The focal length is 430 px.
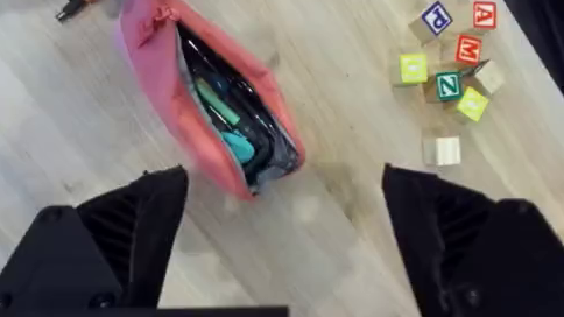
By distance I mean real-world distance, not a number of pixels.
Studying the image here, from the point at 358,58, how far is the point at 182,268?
0.30 metres

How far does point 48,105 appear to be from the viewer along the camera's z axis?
0.42 m

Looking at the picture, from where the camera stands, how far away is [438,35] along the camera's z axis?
46.8cm

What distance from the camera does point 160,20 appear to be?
35.2 centimetres

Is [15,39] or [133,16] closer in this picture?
[133,16]

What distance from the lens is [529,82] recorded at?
52.6cm

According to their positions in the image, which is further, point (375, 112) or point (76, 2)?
point (375, 112)

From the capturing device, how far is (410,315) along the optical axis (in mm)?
502

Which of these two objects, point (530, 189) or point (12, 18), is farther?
point (530, 189)

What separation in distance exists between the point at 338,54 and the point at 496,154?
0.760 feet

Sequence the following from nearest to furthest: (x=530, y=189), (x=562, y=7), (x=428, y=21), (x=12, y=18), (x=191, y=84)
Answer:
1. (x=191, y=84)
2. (x=12, y=18)
3. (x=428, y=21)
4. (x=530, y=189)
5. (x=562, y=7)

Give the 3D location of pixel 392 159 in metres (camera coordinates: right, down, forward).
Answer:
(0.127, 0.001, 0.493)

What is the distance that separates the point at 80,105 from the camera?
0.43 metres

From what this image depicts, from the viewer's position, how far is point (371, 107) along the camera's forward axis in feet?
1.59

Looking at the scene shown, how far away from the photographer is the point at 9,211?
418 mm

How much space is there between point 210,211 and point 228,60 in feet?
0.55

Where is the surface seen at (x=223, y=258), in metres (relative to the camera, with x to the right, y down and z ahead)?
(-0.063, 0.107, 0.459)

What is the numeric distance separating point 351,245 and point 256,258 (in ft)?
0.35

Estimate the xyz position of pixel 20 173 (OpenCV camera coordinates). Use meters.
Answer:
(-0.257, 0.014, 0.419)

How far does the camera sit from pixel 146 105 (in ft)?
1.44

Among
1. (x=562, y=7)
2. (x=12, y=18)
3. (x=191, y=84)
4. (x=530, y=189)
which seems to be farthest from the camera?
(x=562, y=7)

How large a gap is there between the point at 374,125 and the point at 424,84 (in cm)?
7.5

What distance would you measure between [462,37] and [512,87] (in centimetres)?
10.6
